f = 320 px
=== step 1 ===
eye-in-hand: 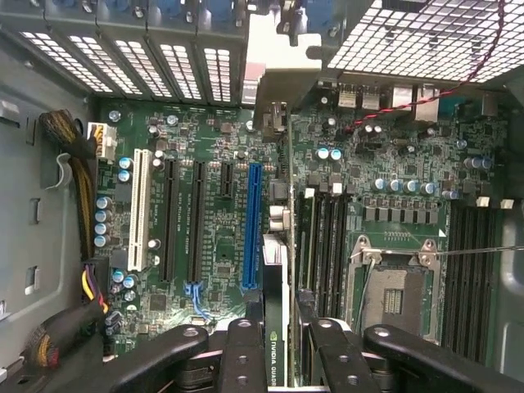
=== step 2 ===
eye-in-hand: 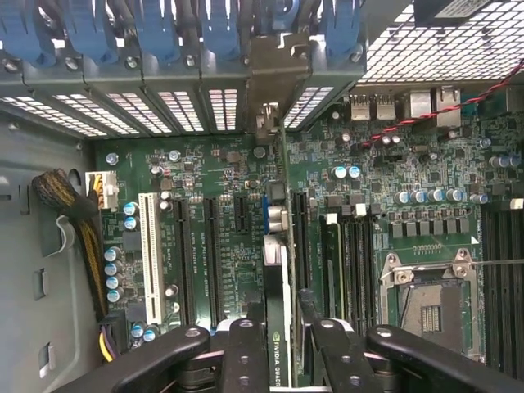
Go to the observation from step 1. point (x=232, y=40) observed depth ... 139 mm
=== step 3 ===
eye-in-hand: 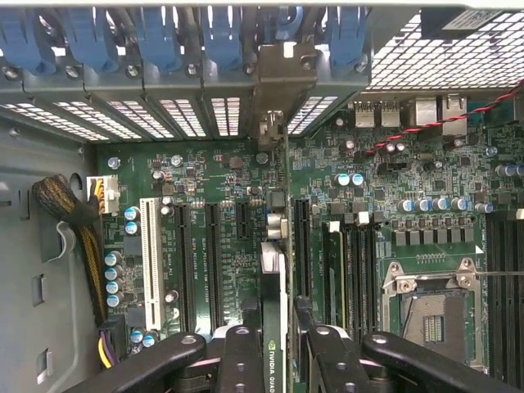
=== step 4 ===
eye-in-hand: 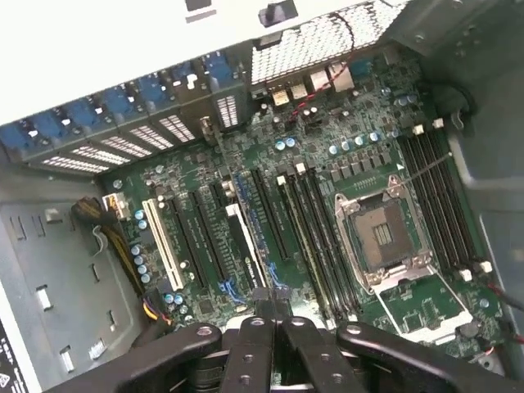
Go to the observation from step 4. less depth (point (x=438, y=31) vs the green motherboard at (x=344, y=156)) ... point (x=438, y=31)
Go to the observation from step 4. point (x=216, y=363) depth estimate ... 94 mm
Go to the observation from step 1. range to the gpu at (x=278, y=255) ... 144 mm
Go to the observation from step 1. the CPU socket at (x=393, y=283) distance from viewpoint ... 252 mm
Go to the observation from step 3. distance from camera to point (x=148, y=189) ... 218 mm
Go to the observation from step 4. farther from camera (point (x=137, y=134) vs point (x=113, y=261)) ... point (x=113, y=261)
